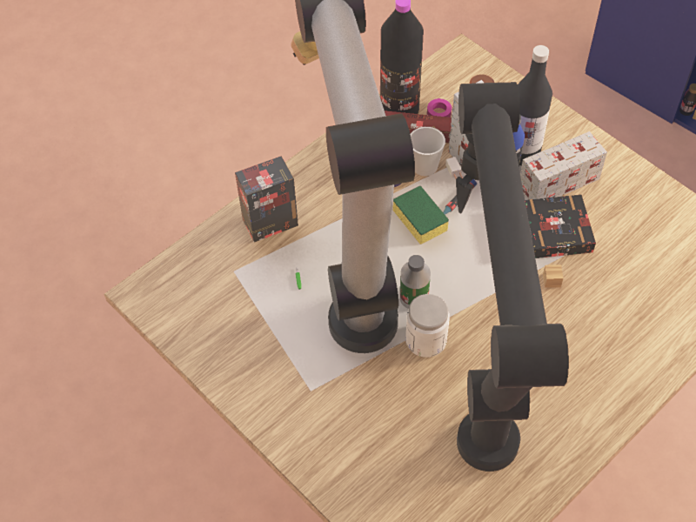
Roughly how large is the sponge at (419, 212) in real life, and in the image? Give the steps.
Physical span ≈ 11.2 cm
Opposite edges: (404, 193), (437, 235)
Span in pixels = √((437 − 404)² + (235 − 193)²) = 53 px
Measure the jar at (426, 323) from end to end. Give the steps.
Physical span ≈ 12.2 cm
Opposite edges: (423, 356), (430, 294)
Span in pixels = √((430 − 423)² + (356 − 294)²) = 62 px
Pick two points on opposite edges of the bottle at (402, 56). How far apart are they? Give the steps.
Physical span ≈ 8.4 cm
Opposite edges: (380, 56), (421, 56)
Span in pixels = 421 − 380 = 41 px
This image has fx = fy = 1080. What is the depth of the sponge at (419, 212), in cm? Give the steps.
Distance from the camera = focal length × physical span / span in pixels = 1080 × 11.2 / 53 = 228.2 cm
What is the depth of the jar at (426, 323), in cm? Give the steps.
Distance from the camera = focal length × physical span / span in pixels = 1080 × 12.2 / 62 = 212.5 cm
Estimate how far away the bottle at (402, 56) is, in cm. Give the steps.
Distance from the camera = focal length × physical span / span in pixels = 1080 × 8.4 / 41 = 221.3 cm
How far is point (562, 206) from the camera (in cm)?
219.0
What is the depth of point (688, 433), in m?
2.825
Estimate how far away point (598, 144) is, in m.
2.207
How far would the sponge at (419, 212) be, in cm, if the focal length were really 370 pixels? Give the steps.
Distance from the camera = focal length × physical span / span in pixels = 370 × 11.2 / 53 = 78.2 cm
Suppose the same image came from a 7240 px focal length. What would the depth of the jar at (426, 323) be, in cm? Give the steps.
Distance from the camera = focal length × physical span / span in pixels = 7240 × 12.2 / 62 = 1424.6 cm
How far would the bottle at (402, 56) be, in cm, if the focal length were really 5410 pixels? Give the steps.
Distance from the camera = focal length × physical span / span in pixels = 5410 × 8.4 / 41 = 1108.4 cm
